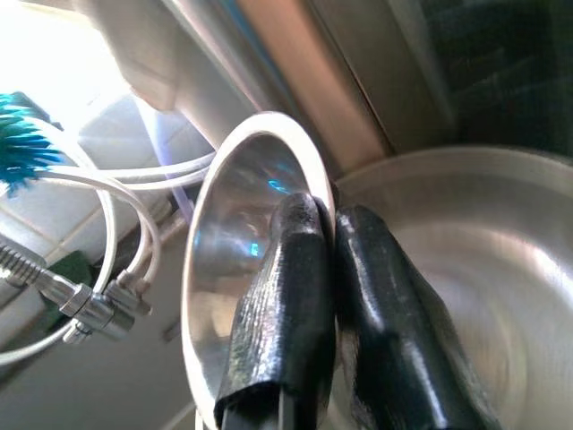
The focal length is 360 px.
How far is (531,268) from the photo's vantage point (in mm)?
150

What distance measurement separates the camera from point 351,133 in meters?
0.217

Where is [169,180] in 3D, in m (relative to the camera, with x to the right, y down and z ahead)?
(-0.120, -0.029, 0.370)

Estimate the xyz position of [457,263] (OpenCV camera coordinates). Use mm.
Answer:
(84, 27, 176)

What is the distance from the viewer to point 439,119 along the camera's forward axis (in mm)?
237

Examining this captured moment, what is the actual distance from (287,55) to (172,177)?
0.747ft

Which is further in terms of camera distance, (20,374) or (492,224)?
(20,374)

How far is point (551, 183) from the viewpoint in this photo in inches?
5.56

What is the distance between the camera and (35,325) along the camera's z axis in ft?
1.345

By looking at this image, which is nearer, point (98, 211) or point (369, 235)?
point (369, 235)

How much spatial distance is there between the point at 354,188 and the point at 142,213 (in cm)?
18.3

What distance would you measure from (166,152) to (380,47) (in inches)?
10.76

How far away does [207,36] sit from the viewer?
7.44 inches

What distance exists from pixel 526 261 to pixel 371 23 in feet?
0.466

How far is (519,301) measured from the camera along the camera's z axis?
150mm

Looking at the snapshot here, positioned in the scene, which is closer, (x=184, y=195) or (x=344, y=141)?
(x=344, y=141)

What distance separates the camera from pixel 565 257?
140 mm

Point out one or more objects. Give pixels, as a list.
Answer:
- larger steel bowl (447,296)
